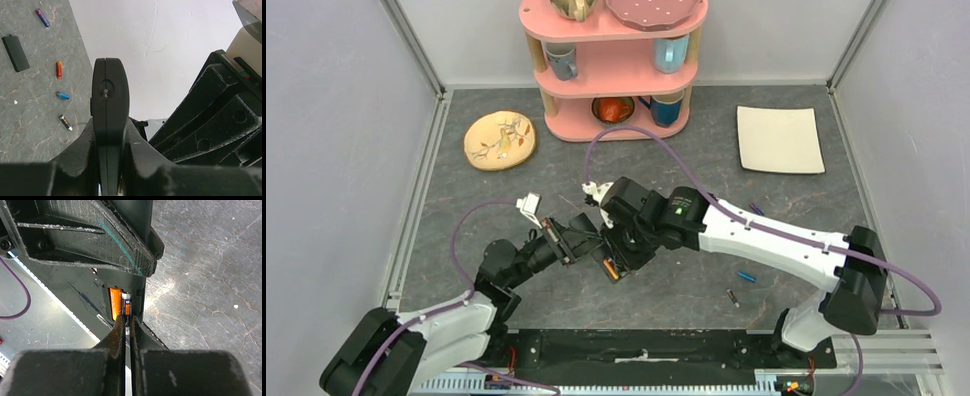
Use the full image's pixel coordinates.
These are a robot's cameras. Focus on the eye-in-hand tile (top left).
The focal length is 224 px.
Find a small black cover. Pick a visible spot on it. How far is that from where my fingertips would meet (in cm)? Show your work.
Where the fingertips would meet: pixel (111, 124), depth ≈ 14.9 cm
Small black cover: pixel (16, 53), depth ≈ 35.5 cm
Ahead = object depth - fingertip depth = 35.5 - 14.9 = 20.6 cm
Right of the fingertips ≈ -15.7 cm
Down from the fingertips ≈ -8.7 cm
Straight-line distance = √(ahead² + right² + down²) = √(20.6² + (-15.7)² + (-8.7)²) = 27.3 cm
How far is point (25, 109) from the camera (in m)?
0.347
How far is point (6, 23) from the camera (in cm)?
35.9
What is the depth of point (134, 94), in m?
0.826
